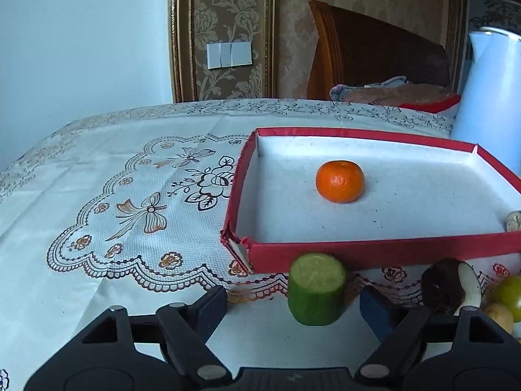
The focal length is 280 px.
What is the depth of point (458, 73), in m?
2.690
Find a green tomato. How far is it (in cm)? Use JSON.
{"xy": [515, 292], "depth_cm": 13.5}
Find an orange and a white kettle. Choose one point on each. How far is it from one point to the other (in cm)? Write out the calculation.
Orange: pixel (338, 180), depth ~ 23.3 cm
White kettle: pixel (497, 108), depth ~ 31.8 cm
Gap in the image plane ~ 31.2 cm
Depth gap = 31.8 - 23.3 = 8.5 cm
Distance = sqrt(gap in the image plane**2 + depth gap**2) = sqrt(31.2**2 + 8.5**2) = 32.3 cm
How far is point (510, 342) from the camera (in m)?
0.061
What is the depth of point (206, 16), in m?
0.682
